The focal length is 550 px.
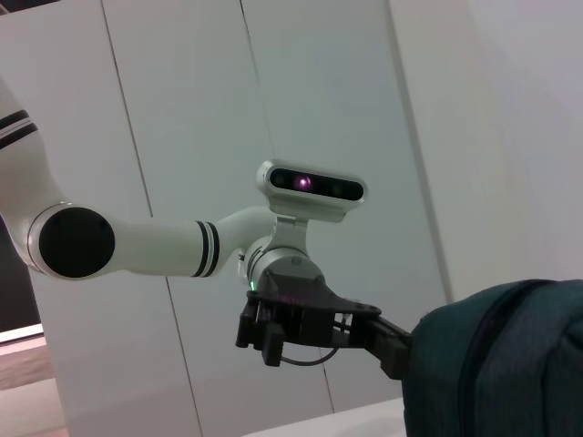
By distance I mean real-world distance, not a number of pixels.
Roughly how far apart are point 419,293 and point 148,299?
2.441 feet

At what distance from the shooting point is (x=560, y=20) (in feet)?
2.547

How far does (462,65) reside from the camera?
3.614ft

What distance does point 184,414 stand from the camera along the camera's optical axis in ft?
5.060

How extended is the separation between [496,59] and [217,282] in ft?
3.003

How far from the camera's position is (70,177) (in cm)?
152.3

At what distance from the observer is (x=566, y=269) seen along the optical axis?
2.977ft

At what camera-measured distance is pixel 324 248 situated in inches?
59.14

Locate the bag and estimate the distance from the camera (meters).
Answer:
(505, 364), 0.366 meters

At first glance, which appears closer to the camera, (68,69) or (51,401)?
(68,69)

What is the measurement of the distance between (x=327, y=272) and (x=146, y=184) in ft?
1.820

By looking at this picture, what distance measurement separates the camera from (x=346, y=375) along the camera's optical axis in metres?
1.525

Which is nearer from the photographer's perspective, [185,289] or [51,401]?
[185,289]

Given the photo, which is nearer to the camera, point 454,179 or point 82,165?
point 454,179

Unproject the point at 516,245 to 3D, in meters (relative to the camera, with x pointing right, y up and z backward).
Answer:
(0.415, -0.046, -1.054)

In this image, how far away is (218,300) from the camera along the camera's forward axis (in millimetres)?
1527

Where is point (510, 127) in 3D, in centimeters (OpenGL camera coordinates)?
(37.3, 16.5, -97.2)

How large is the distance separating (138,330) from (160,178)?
42.5 centimetres
